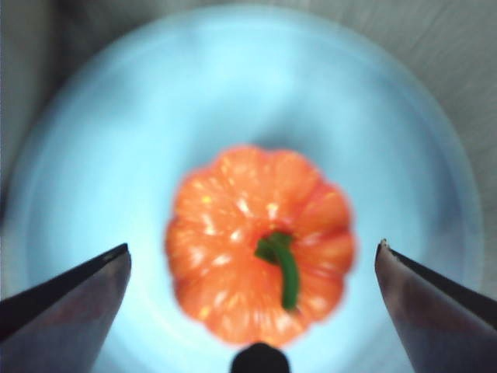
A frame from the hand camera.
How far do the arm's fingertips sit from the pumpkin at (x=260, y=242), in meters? It measures 0.016 meters.
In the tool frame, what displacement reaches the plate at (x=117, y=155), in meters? Move 0.067 meters to the left, 0.024 meters up and 0.051 meters forward.
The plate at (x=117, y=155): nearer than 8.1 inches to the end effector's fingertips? yes
